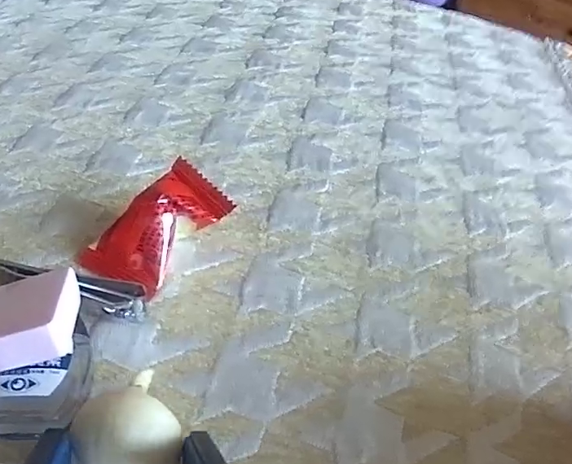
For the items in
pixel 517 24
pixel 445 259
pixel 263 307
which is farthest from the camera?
pixel 517 24

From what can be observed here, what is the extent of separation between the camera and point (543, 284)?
0.247 meters

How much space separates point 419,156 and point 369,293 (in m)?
0.107

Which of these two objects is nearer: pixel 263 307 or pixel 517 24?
pixel 263 307

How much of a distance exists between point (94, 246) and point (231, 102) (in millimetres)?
137

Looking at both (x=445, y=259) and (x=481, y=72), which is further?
(x=481, y=72)

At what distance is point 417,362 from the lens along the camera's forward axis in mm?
205

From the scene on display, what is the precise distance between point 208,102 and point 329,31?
0.475ft

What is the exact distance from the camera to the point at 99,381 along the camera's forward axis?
18.0 centimetres

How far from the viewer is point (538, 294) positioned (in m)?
0.242

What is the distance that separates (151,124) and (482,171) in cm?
17.1

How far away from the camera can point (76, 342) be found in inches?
6.82

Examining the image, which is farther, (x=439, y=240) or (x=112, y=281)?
(x=439, y=240)

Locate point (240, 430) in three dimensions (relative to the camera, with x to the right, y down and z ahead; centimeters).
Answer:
(-1.2, 5.9, 17.5)

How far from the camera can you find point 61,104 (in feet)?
1.005

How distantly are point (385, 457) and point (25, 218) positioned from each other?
168mm

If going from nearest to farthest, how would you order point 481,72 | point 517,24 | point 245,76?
point 245,76 < point 481,72 < point 517,24

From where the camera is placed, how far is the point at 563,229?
0.280m

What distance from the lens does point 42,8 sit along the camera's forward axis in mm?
415

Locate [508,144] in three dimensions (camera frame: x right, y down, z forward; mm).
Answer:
(131, -52, 335)

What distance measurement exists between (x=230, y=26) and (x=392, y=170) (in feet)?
0.603

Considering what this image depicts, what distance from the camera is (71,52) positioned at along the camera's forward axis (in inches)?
14.06

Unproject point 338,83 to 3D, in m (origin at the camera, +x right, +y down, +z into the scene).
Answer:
(0.034, -0.088, 0.357)
